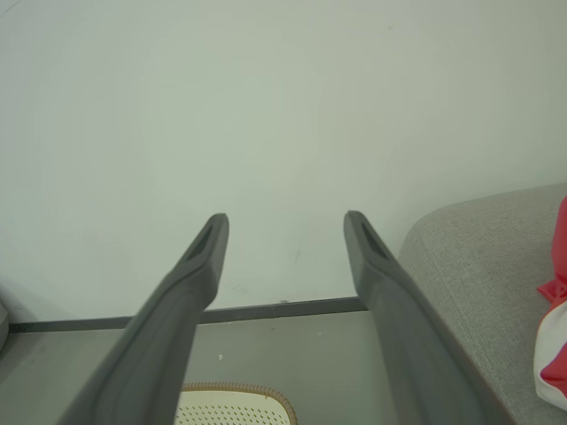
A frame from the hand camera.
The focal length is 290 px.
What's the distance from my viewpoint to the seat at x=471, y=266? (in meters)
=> Roughly 0.328 meters from the viewpoint.
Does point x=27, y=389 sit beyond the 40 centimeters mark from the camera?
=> Yes.
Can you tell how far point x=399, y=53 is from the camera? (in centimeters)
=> Looks like 46.0 centimeters.
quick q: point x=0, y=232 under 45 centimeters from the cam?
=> No.
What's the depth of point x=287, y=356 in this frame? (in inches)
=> 26.8 inches or so.
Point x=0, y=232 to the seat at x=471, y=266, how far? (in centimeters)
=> Close to 111.0 centimeters.
